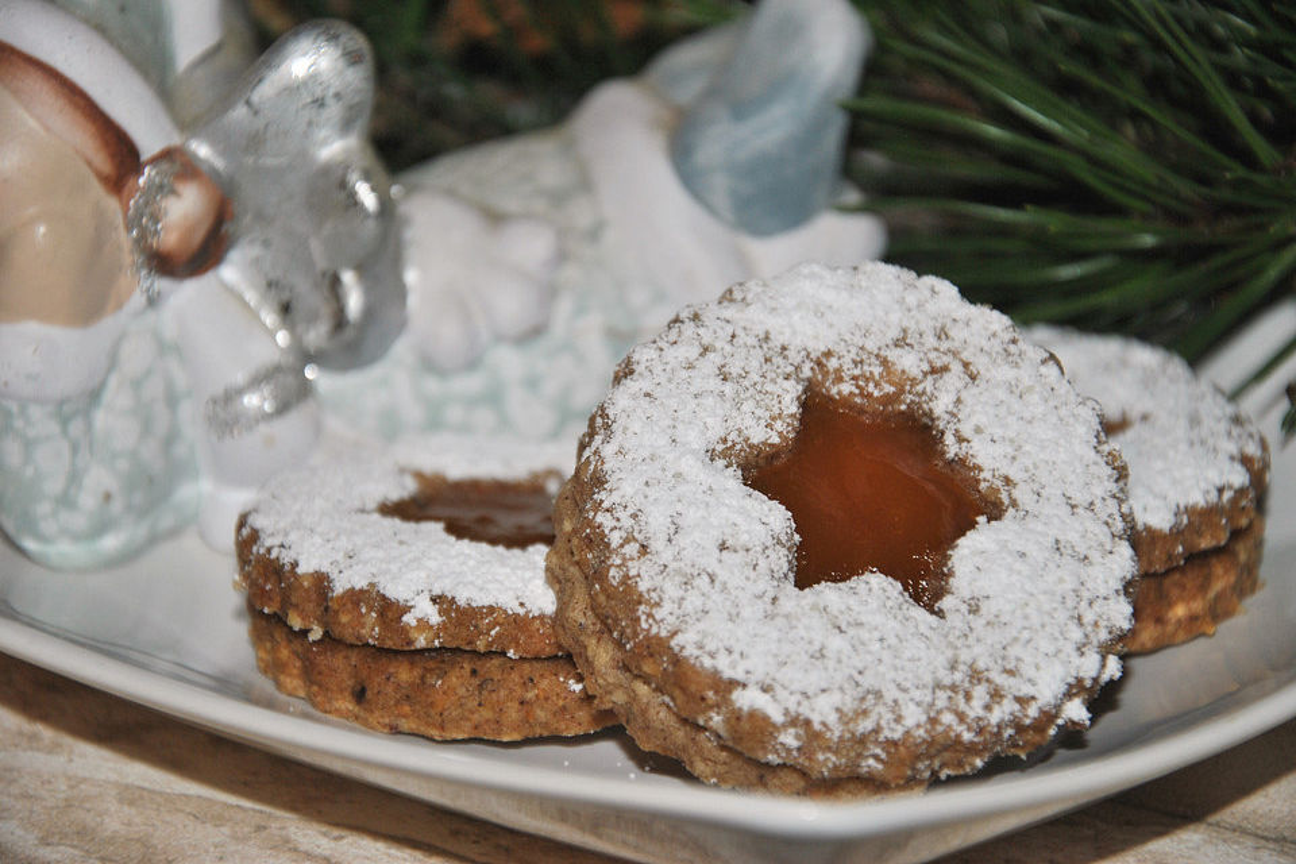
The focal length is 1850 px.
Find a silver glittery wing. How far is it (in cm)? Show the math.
Position in the image: (309, 199)
Edge pixels: (285, 37), (334, 366)
Size in the image = √((334 - 285)² + (366 - 37)²) = 333 px
True size ≈ 3.8 cm
Distance from the camera = focal length × true size / size in the image = 1850 × 3.8 / 333 = 21.1 cm
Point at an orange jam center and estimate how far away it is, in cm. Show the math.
Position in the image: (868, 498)
Edge pixels: (790, 450), (947, 550)
Size in the image = √((947 - 790)² + (550 - 450)²) = 186 px
True size ≈ 1.8 cm
Distance from the camera = focal length × true size / size in the image = 1850 × 1.8 / 186 = 17.9 cm
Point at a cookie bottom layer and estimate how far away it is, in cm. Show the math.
Position in the image: (427, 686)
Edge pixels: (257, 659), (613, 716)
Size in the image = √((613 - 257)² + (716 - 659)²) = 361 px
True size ≈ 3.5 cm
Distance from the camera = focal length × true size / size in the image = 1850 × 3.5 / 361 = 17.9 cm
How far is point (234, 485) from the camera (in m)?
0.212
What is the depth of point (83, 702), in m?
0.200
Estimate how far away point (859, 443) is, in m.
0.182
